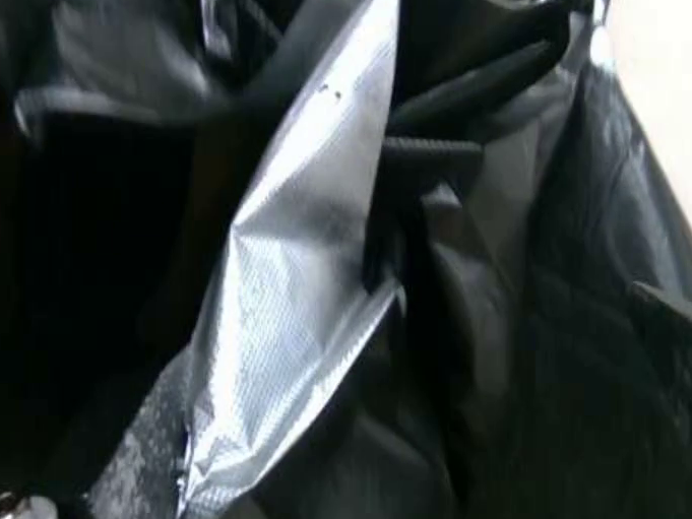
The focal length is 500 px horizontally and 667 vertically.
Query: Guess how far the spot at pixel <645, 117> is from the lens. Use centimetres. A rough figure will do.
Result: About 27 centimeters
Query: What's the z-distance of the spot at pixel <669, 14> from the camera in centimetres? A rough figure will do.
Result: About 26 centimeters
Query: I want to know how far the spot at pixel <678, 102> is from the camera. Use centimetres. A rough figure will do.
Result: About 26 centimeters
